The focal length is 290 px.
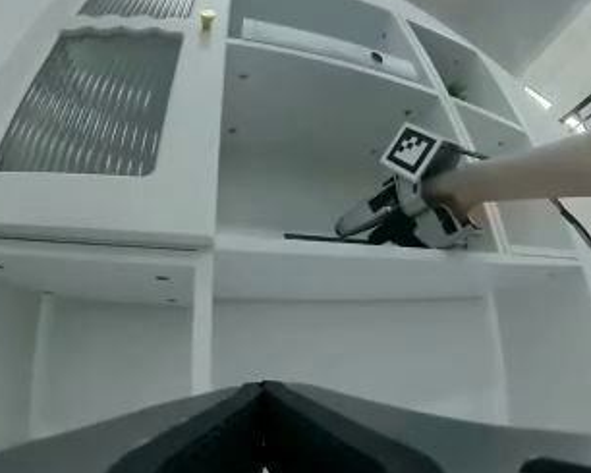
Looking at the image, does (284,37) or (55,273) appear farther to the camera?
(284,37)

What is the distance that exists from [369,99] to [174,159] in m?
0.376

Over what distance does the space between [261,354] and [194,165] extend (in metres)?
0.319

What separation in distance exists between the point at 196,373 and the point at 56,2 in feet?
1.852

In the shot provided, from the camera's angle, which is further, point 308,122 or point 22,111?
point 308,122

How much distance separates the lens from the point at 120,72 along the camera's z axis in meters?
0.280

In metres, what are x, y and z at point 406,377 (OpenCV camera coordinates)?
(0.212, 0.262, 0.510)

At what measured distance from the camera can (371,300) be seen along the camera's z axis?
541 mm

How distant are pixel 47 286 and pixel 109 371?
15.5cm

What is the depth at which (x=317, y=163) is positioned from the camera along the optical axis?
0.631 m

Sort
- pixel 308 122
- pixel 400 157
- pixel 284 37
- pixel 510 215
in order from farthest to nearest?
pixel 510 215 > pixel 308 122 > pixel 284 37 > pixel 400 157

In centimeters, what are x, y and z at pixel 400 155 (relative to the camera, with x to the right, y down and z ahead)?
(13.7, -10.4, 36.6)

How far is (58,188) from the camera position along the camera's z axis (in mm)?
204

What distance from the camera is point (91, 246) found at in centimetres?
21.0

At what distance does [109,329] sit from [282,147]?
1.528 feet

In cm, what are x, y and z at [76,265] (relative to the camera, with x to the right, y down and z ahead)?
(-19.8, 2.7, 22.1)

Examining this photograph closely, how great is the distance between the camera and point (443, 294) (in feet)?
1.865

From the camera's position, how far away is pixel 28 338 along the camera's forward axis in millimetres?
302

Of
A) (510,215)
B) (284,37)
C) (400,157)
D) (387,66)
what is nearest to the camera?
(400,157)

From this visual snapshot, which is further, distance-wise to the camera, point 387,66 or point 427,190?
point 387,66

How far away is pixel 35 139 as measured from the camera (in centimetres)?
21.8

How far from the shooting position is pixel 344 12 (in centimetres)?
59.1

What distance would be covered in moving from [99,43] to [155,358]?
0.454 metres
